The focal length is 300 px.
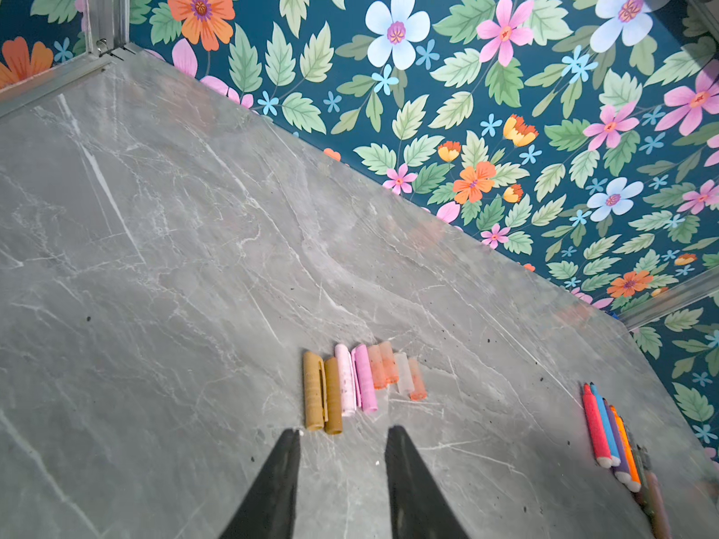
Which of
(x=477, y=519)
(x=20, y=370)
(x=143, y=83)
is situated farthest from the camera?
(x=143, y=83)

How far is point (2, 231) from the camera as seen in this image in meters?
0.199

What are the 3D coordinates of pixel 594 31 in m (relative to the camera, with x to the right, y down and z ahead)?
(0.319, -0.303, 0.430)

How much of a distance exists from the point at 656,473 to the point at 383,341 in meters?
0.482

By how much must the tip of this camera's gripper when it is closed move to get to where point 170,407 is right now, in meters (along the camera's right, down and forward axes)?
(-0.120, 0.034, 0.100)

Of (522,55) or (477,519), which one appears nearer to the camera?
(477,519)

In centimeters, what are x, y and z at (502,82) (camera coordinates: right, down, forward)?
(21.5, -26.5, 47.0)

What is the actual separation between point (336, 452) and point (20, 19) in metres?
0.523

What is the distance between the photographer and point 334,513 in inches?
8.18

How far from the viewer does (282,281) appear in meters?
0.302

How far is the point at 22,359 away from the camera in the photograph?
0.168m

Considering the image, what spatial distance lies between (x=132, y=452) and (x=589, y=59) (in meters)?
0.664

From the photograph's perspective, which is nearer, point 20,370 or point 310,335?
point 20,370

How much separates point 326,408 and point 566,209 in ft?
2.016

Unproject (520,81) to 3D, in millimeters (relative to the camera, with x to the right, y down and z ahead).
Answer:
(242, -265, 469)

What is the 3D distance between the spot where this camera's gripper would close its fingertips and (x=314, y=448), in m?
0.154

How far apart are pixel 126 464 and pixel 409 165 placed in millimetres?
527

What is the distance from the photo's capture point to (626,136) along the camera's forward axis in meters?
0.523

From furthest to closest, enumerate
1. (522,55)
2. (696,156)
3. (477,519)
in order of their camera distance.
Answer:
1. (696,156)
2. (522,55)
3. (477,519)

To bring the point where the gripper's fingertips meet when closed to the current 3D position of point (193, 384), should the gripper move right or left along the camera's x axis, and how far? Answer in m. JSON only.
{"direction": "left", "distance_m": 0.113}

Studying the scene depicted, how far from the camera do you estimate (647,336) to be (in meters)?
0.783

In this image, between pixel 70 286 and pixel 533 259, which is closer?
pixel 70 286

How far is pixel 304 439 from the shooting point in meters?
0.224

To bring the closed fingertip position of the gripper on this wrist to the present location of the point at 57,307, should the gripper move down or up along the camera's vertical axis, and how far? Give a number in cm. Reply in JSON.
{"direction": "up", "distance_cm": 2.8}

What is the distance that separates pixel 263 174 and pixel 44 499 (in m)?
0.329

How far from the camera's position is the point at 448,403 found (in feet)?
1.061

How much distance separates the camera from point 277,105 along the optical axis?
48.4cm
